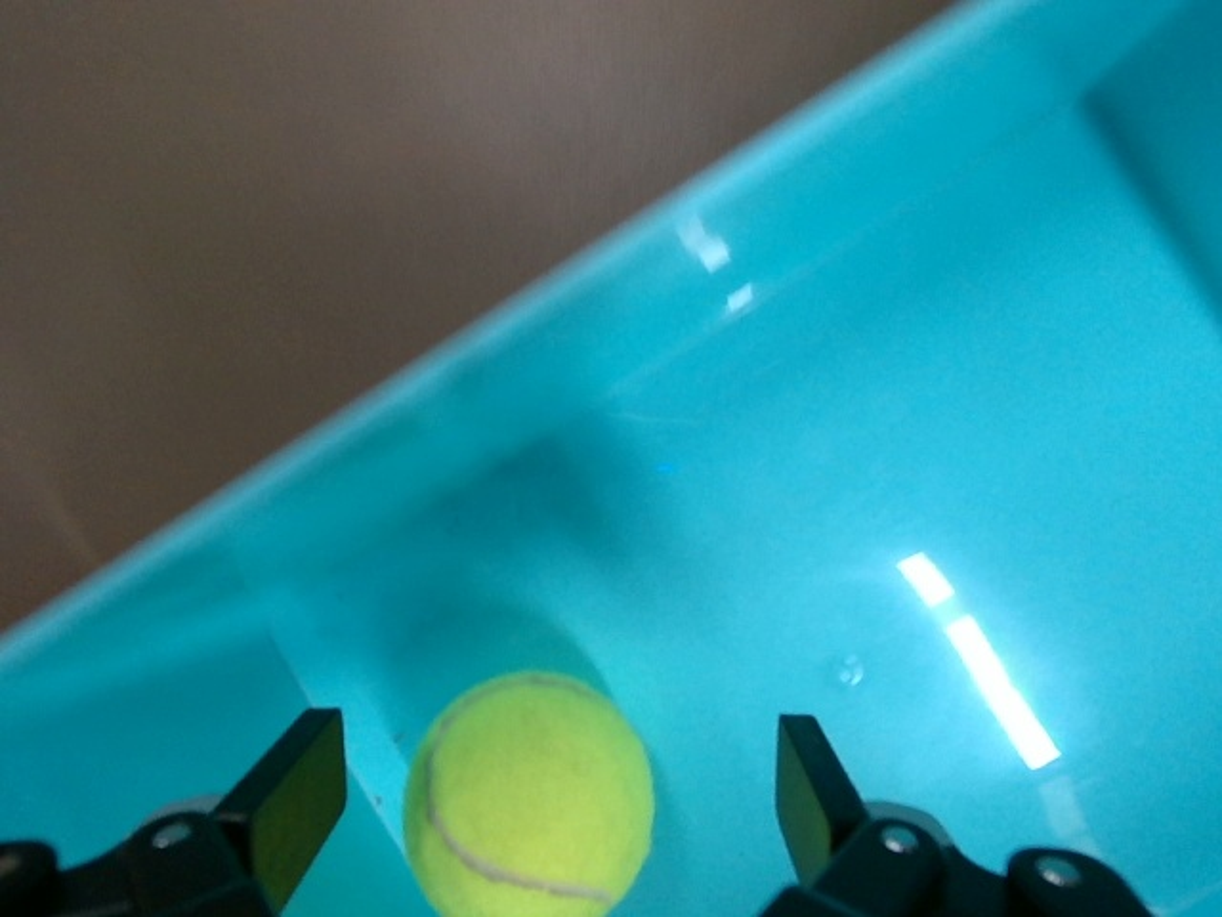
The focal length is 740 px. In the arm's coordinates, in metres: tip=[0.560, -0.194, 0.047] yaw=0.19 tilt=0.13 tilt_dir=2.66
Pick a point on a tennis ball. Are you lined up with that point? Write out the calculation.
Tennis ball: at (527, 807)
Spot straight below the gripper: (586, 682)
Offset right in the image ~ -0.010 m
Offset up in the image ~ -0.020 m
Image right, in the arm's axes = (cos(yaw), sin(yaw)) = (cos(0.19), sin(0.19)) = (0.982, 0.189)
Image up, in the arm's axes = (-sin(yaw), cos(yaw)) = (-0.189, 0.982)
Move = offset right * image right + offset up * image up = -0.010 * (0.982, 0.189) + (-0.020) * (-0.189, 0.982) = (-0.006, -0.022) m
Target = tip + move = (0.560, -0.194) + (-0.006, -0.022) = (0.554, -0.216) m
Distance to move = sqrt((-0.006)**2 + (-0.022)**2) = 0.023 m
Lined up (within 0.02 m)? 0.023 >= 0.02, so no
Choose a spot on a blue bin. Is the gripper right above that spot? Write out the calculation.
Blue bin: at (850, 444)
Spot straight below the gripper: (586, 682)
Offset right in the image ~ 0.074 m
Offset up in the image ~ 0.061 m
Image right, in the arm's axes = (cos(yaw), sin(yaw)) = (cos(0.19), sin(0.19)) = (0.982, 0.189)
Image up, in the arm's axes = (-sin(yaw), cos(yaw)) = (-0.189, 0.982)
Move = offset right * image right + offset up * image up = 0.074 * (0.982, 0.189) + 0.061 * (-0.189, 0.982) = (0.061, 0.074) m
Target = tip + move = (0.560, -0.194) + (0.061, 0.074) = (0.621, -0.120) m
Distance to move = sqrt(0.061**2 + 0.074**2) = 0.096 m
Lined up (within 0.02 m)? 0.096 >= 0.02, so no
